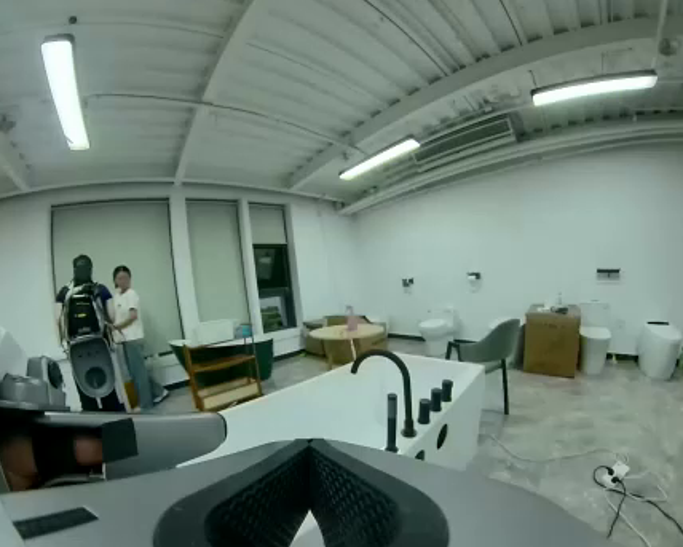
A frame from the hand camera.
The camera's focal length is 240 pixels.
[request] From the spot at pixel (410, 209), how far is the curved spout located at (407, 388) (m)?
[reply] about 3.7 m
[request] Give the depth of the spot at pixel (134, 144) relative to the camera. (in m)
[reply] about 1.9 m
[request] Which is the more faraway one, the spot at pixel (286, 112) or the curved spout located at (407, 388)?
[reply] the spot at pixel (286, 112)
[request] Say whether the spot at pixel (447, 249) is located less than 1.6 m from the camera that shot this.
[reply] nope
